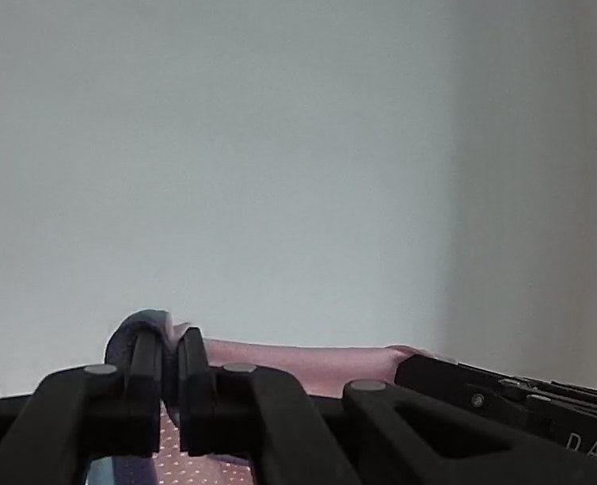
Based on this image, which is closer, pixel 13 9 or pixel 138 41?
pixel 13 9

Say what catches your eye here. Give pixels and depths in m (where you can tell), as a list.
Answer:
- garment [298,361]
- plain white wall [93,16]: 0.703 m

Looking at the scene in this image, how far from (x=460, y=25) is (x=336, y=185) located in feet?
1.53

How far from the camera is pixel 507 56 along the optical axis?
1167mm

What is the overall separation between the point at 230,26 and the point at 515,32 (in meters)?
0.71

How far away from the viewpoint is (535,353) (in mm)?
1176

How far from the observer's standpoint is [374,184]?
946 millimetres

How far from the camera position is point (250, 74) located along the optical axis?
2.716 feet

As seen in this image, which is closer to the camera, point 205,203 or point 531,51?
point 205,203

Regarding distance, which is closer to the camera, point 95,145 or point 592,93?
point 95,145

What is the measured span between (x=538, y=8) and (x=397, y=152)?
640mm

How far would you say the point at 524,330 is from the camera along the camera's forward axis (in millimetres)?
1155

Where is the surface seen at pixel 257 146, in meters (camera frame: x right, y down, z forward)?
(-0.056, -0.135, 0.831)

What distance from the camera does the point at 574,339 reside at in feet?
4.00

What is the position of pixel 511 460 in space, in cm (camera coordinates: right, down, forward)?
(3.1, 3.0, 7.5)

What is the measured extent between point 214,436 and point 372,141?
87.7cm

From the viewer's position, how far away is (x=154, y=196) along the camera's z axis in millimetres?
745

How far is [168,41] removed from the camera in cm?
76.0
